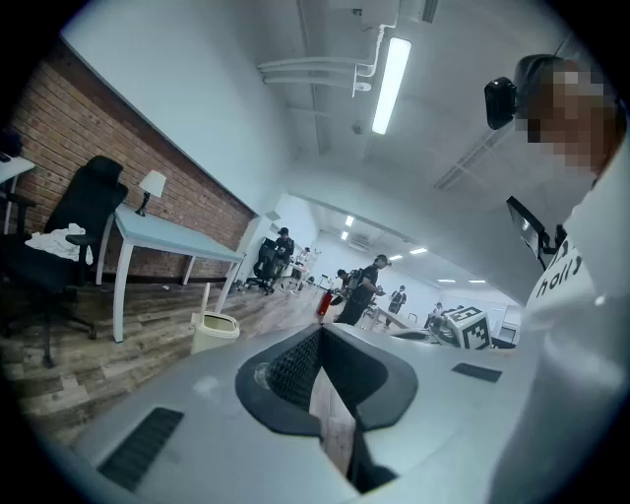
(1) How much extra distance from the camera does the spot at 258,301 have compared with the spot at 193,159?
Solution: 1.41 m
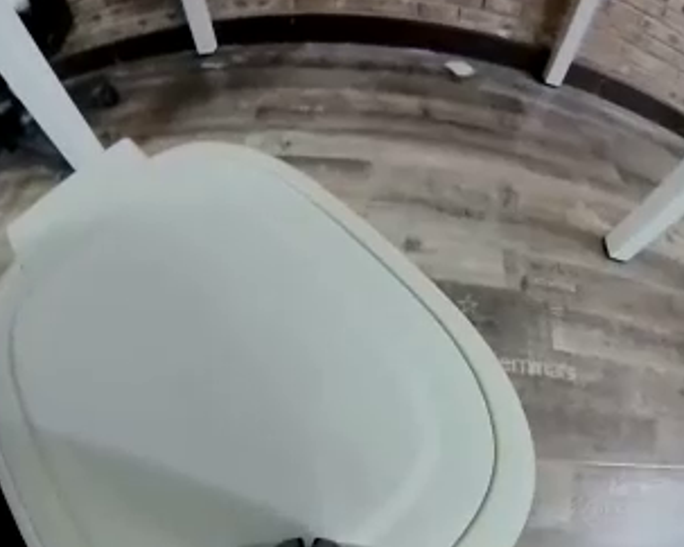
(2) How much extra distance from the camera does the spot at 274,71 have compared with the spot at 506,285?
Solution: 0.37 m
